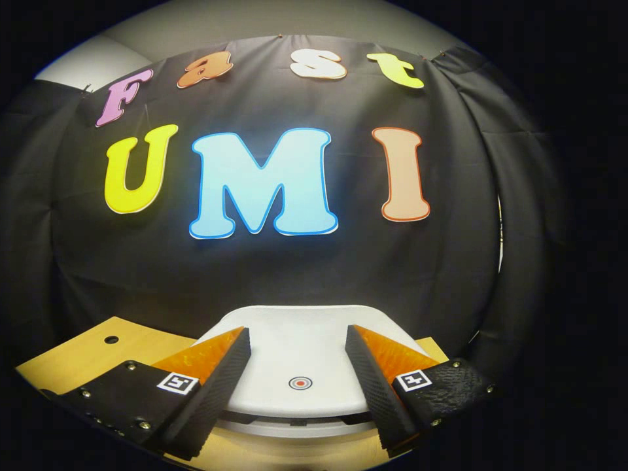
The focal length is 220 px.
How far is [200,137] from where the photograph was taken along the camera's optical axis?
0.442 meters

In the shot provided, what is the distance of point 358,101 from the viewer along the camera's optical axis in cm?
47.4

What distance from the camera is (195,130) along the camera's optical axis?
0.439 metres

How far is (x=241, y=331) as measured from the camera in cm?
14.2

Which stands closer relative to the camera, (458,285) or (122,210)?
(122,210)

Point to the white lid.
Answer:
[297,353]

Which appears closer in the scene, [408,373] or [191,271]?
[408,373]

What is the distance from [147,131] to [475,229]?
1.094 meters

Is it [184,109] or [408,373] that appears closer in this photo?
[408,373]

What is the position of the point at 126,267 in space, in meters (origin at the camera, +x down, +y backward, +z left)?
(0.106, -0.436, 0.566)

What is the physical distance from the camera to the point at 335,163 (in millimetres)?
476

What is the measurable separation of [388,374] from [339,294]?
1.428 feet

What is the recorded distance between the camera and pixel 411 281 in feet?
1.734

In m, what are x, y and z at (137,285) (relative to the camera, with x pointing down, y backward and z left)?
(0.169, -0.444, 0.527)

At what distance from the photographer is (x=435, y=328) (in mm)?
551

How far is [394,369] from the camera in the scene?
0.084m

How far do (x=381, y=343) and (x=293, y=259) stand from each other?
0.376 meters

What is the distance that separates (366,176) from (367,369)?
0.477m
